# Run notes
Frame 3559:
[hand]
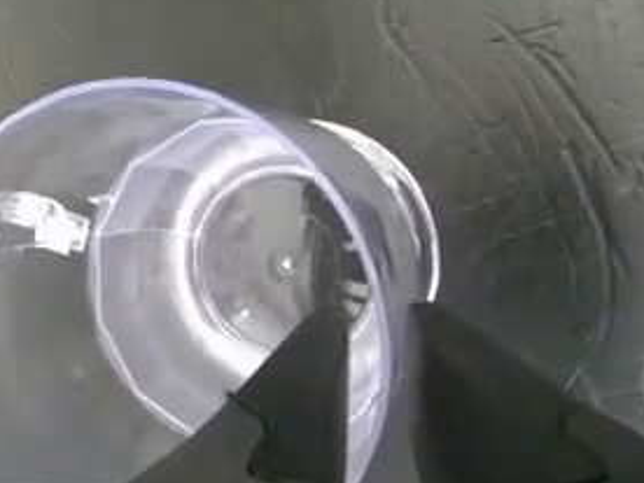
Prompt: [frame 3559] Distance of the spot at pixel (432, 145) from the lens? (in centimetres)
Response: Approximately 17 centimetres.

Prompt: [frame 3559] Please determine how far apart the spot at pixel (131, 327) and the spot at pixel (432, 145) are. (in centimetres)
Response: Estimated: 8 centimetres.

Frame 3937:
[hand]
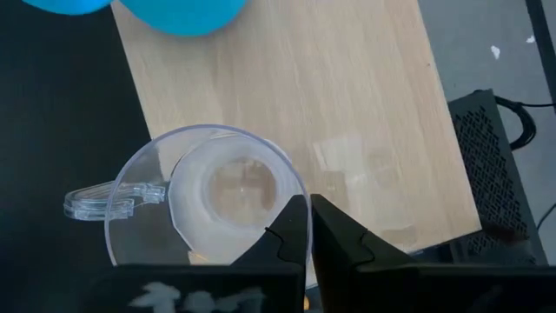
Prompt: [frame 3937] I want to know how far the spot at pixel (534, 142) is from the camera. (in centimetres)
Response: Roughly 118 centimetres from the viewpoint.

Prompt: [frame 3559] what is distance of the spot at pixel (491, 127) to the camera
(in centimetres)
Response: About 17 centimetres.

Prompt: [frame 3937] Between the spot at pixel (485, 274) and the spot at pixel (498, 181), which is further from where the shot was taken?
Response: I'd go with the spot at pixel (498, 181).

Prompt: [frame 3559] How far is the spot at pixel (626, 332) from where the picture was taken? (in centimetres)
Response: That's 17 centimetres.

